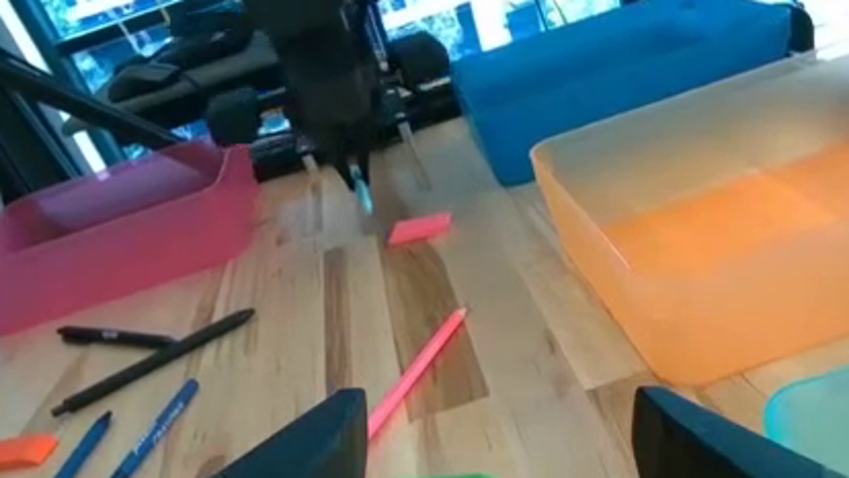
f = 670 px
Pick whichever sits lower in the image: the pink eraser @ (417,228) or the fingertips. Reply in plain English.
The fingertips are lower in the image.
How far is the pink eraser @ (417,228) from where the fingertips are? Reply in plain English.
Looks like 0.414m.
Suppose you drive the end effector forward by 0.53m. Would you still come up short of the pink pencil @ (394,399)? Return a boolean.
False
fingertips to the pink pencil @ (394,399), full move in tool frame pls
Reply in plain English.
It's 0.039m left, 0.119m down and 0.219m forward.
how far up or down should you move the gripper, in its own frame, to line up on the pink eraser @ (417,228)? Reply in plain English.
It's 0.074m down.
